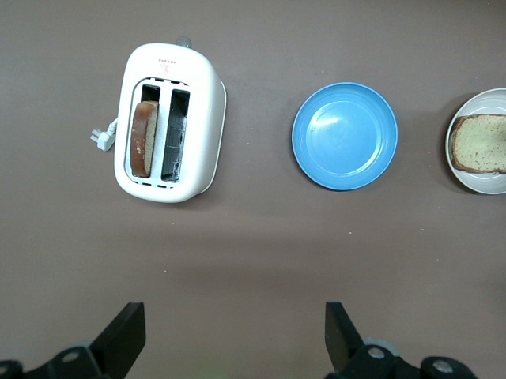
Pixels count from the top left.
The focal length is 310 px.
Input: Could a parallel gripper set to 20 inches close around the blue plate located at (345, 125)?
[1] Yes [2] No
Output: [1] Yes
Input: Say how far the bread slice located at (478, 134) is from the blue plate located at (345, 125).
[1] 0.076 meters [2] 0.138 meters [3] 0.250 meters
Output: [3] 0.250 meters
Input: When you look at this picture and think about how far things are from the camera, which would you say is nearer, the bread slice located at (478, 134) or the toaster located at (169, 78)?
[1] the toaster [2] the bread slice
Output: [1] the toaster
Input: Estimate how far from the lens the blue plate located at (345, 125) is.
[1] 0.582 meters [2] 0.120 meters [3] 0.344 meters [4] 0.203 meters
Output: [1] 0.582 meters
